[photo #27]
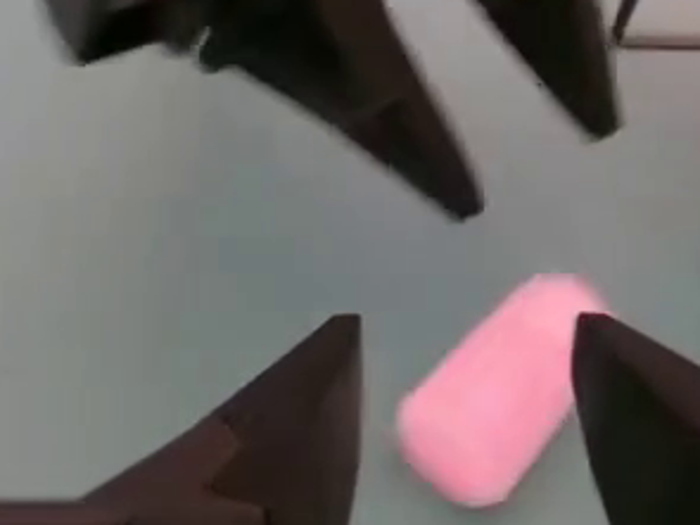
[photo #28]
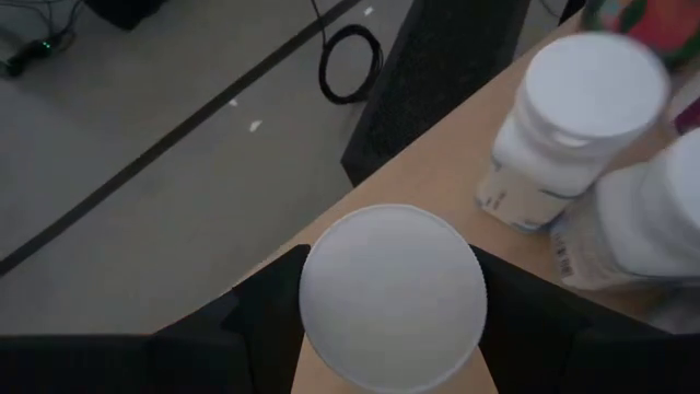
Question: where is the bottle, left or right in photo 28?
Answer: Right

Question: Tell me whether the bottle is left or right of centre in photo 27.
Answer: Right

